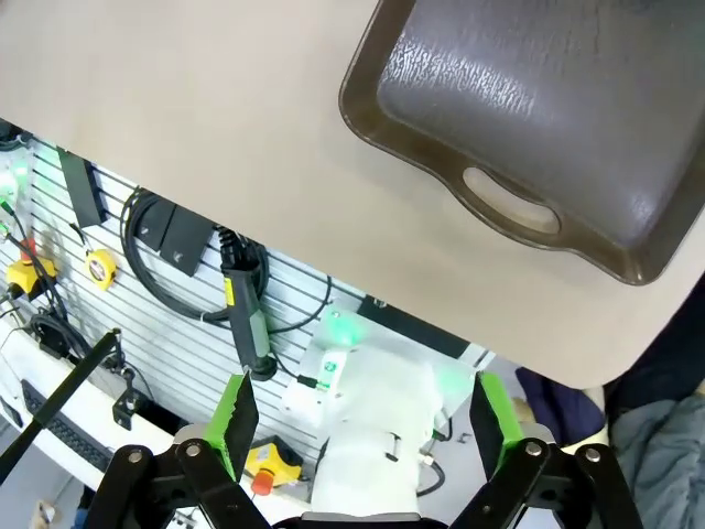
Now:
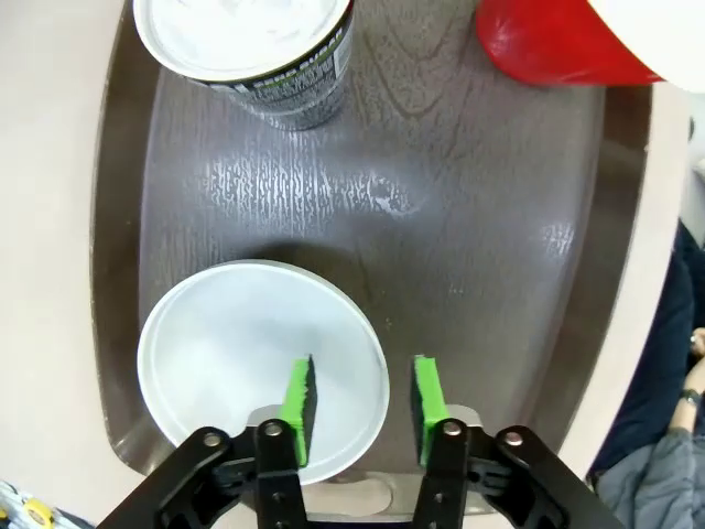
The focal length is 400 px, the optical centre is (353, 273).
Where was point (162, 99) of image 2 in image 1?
out of view
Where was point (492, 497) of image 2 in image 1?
on the gripper
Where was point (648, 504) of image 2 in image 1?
[659, 450]
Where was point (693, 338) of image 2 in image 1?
out of view
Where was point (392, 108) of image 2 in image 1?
out of view
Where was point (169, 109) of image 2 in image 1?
out of view
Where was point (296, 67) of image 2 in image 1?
out of view
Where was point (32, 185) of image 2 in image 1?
out of view
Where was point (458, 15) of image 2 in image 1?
out of view
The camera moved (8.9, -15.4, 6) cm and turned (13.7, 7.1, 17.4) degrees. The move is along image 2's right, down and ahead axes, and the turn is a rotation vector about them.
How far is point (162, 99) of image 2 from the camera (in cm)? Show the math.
In image 1: out of view, so can't triangulate
Depth by eye: about 17.9 cm
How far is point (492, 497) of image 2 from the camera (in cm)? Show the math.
In image 1: it moves with the camera, so can't triangulate
Depth by eye: about 9.7 cm
